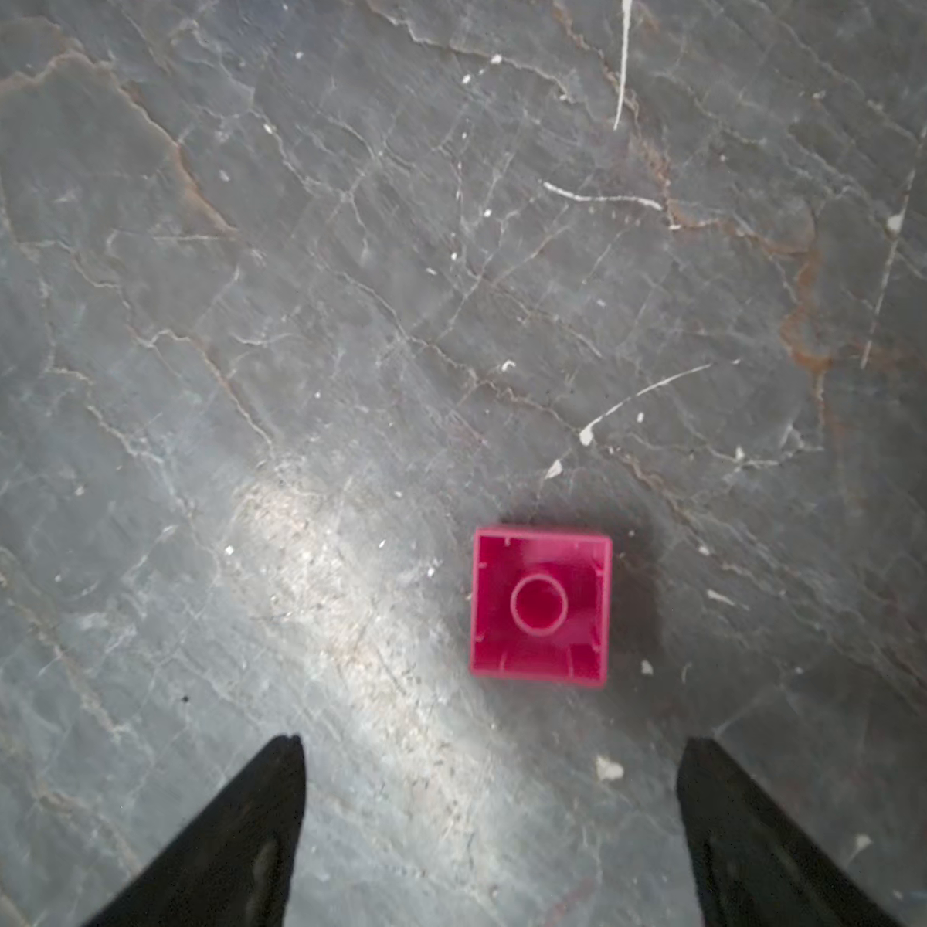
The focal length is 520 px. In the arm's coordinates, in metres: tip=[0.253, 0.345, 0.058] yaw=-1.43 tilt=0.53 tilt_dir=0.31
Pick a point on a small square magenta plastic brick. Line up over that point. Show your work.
Small square magenta plastic brick: at (539, 593)
Spot straight below the gripper: (522, 674)
Offset right in the picture ≈ 0.005 m
Offset up in the picture ≈ 0.024 m
Picture right, in the arm's axes = (cos(yaw), sin(yaw)) = (cos(-1.43), sin(-1.43)) = (0.140, -0.990)
Picture up, in the arm's axes = (-sin(yaw), cos(yaw)) = (0.990, 0.140)
Move = offset right * picture right + offset up * picture up = 0.005 * (0.140, -0.990) + 0.024 * (0.990, 0.140) = (0.024, -0.002) m
Goal = tip + move = (0.253, 0.345) + (0.024, -0.002) = (0.277, 0.343) m
Distance to move = sqrt(0.024^2 + (-0.002)^2) = 0.024 m
Lined up already (within 0.02 m)? 0.024 >= 0.02, so no
